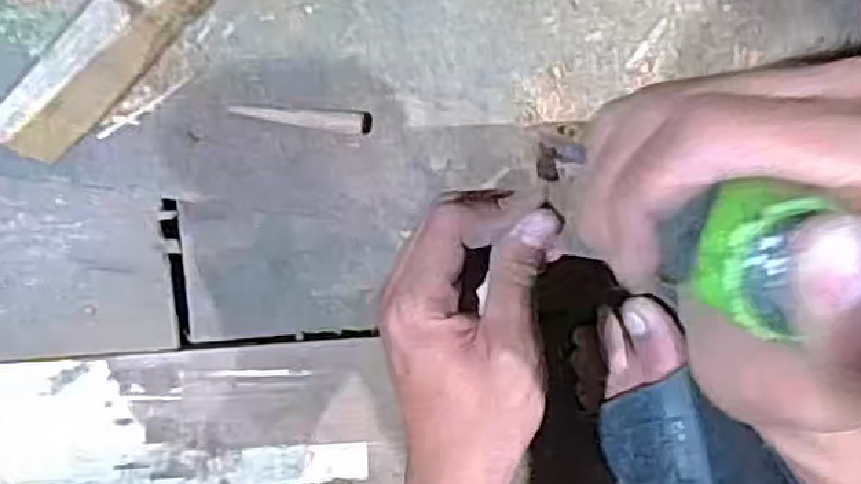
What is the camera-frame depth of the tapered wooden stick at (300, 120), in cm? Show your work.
Edges: (230, 115), (373, 124)
Real size across the view ≈ 6.5 cm
Apparent size = √((373 − 230)² + (124 − 115)²) = 143 px
Focal length ≈ 880 px
Distance = focal length × real size ÷ apparent size = 880 × 6.5 ÷ 143 = 40.0 cm
